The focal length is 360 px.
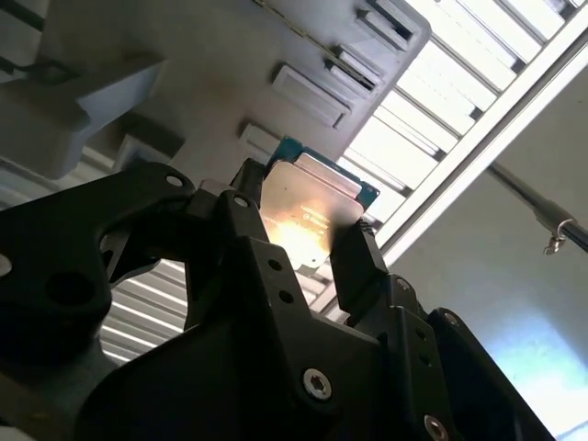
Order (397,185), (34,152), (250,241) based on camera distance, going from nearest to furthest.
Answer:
(250,241) < (34,152) < (397,185)

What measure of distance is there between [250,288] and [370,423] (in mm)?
35

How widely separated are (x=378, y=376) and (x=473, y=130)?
0.261 m

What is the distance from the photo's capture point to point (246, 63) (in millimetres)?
250

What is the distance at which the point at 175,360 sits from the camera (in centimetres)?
6.4

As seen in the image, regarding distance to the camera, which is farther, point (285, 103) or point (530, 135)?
point (530, 135)

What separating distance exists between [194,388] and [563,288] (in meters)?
1.866

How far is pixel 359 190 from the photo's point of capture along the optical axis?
0.139m

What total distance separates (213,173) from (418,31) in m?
0.176

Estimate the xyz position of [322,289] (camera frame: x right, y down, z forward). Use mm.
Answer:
(29, 71, 369)

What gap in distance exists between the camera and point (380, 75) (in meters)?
0.254

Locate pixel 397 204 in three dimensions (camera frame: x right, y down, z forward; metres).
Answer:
(0.091, -0.013, 0.319)

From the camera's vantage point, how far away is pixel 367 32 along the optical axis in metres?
0.240

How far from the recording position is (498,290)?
150.5 centimetres

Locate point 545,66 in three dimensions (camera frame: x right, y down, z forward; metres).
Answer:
(0.183, -0.111, 0.261)

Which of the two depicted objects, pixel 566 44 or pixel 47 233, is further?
pixel 566 44

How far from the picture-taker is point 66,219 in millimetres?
74

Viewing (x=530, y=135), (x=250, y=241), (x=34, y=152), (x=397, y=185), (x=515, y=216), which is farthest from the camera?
(x=515, y=216)

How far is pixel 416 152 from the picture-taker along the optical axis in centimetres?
29.5

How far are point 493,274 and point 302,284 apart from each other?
1.364 metres

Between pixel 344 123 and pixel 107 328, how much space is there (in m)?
0.330

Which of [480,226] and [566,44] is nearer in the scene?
[566,44]

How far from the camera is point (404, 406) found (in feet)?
0.224
